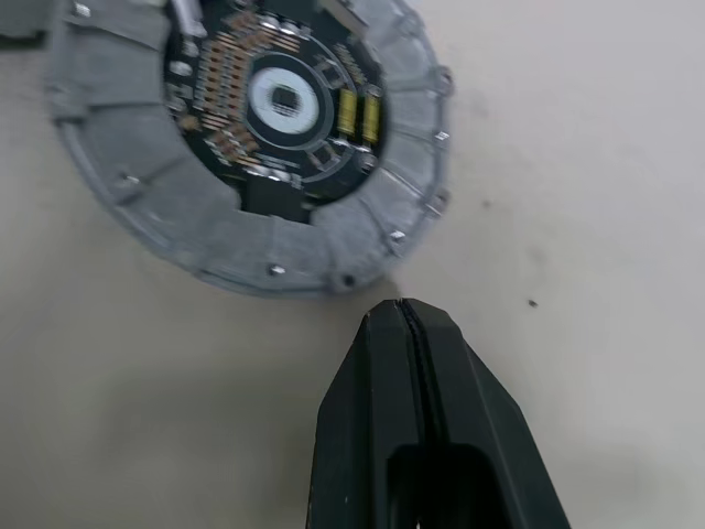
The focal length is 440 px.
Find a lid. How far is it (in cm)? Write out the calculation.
Pixel: (275, 237)
Endpoints: (65, 147), (447, 147)
Apparent size = 447 − 65 = 382 px
True size ≈ 8.3 cm
Depth = focal length × true size ÷ apparent size = 440 × 8.3 ÷ 382 = 9.6 cm
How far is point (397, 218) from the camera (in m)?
0.10
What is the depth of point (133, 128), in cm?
8.1
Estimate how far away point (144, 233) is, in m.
0.08
